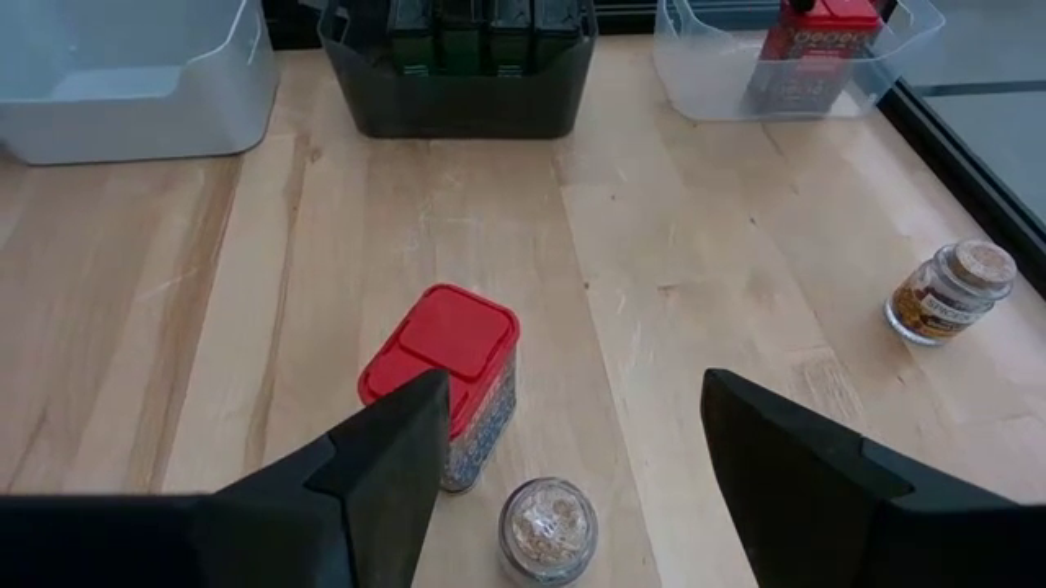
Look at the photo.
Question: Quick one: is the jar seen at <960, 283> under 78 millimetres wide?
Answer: yes

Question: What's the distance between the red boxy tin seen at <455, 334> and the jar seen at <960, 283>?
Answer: It's about 27 centimetres.

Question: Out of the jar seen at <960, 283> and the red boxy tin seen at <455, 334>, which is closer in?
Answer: Pretty sure it's the red boxy tin.

